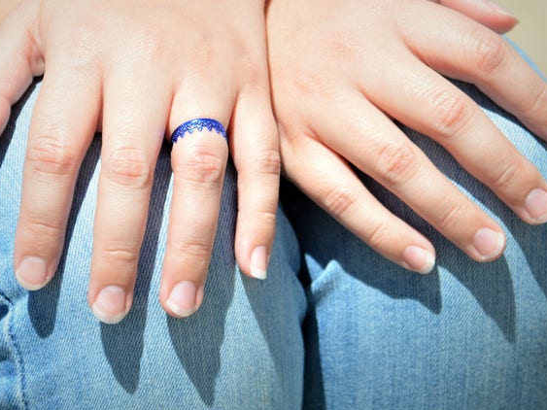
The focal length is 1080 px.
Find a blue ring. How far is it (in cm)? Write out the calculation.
Position in the image: (198, 127)
Edge pixels: (172, 133), (222, 125)
Size in the image = √((222 - 172)² + (133 - 125)²) = 51 px
Physical size ≈ 1.8 cm
Distance from the camera = focal length · physical size / size in the image = 1080 · 1.8 / 51 = 38.1 cm
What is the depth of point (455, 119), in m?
0.386
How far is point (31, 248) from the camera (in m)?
0.361
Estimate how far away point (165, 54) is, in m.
0.388
